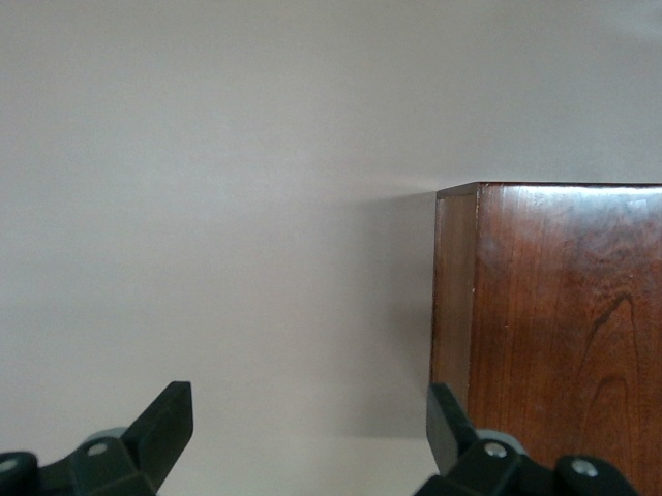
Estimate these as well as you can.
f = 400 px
I need to know which of the spot at pixel (394, 179) and the spot at pixel (613, 364) is farther from the camera.
the spot at pixel (394, 179)

How far is the spot at pixel (589, 360) to the spot at pixel (613, 364) (cm)?
2.6 centimeters

Checking: how far is the spot at pixel (491, 257) from my camera right now (cm)?
42.1 centimeters

Measure the straight-line distance from the spot at pixel (394, 179) to the spot at pixel (245, 407). I need it in cm.
45.1 centimeters

So how far is the spot at pixel (336, 343) from the spot at pixel (491, 257) (cm)?
32.0 centimeters

Along the camera's viewing axis, how much farther is the spot at pixel (336, 343) than the spot at pixel (562, 215) (cm)?
24.4 centimeters

Distance from camera: which is greater, the spot at pixel (589, 360) or the spot at pixel (245, 407)?
the spot at pixel (245, 407)

